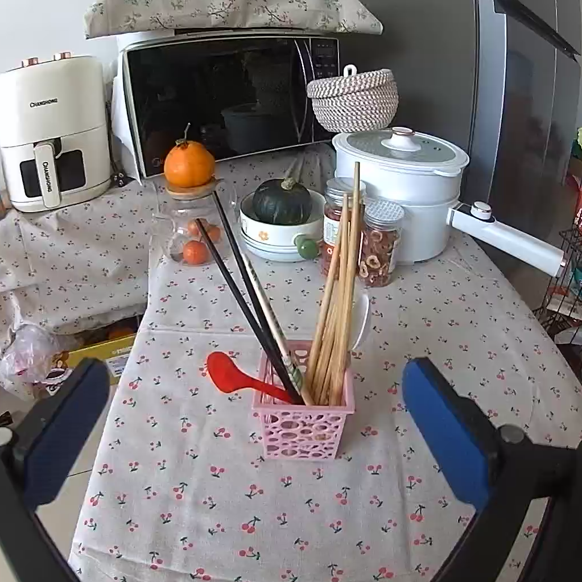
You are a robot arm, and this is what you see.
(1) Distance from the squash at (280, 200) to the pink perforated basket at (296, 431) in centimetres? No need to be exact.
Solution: Around 37 centimeters, point to point.
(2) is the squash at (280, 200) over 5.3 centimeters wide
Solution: yep
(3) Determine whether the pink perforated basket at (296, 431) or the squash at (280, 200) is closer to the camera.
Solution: It's the pink perforated basket.
